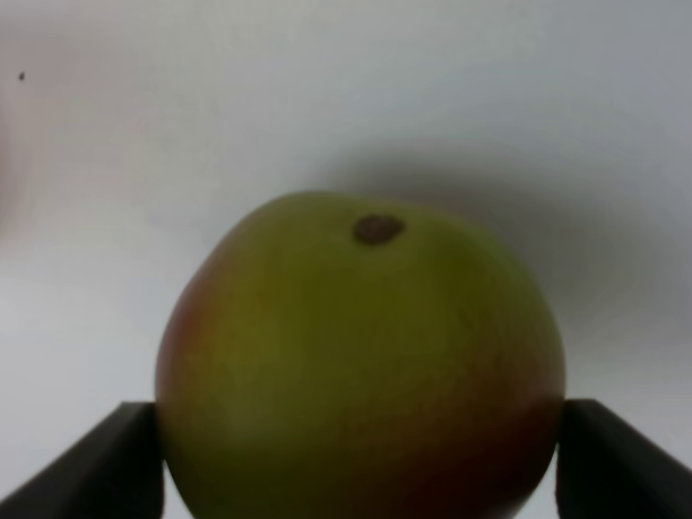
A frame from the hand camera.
<question>How far does the camera sit from pixel (473, 127) (inches)?</question>
<answer>5.7</answer>
<question>Between pixel (201, 157) and the pear at (360, 362), which is further from where the shot was taken?</question>
<answer>pixel (201, 157)</answer>
<question>Out of pixel (71, 491) and pixel (637, 80), which is closer in?</question>
<answer>pixel (71, 491)</answer>
<question>depth from camera for pixel (141, 262)
Report lengths in inches.</question>
<answer>6.7</answer>
<question>Estimate the distance that separates the pear at (360, 362) and pixel (637, 80). Report lengths in inches.</question>
<answer>3.4</answer>
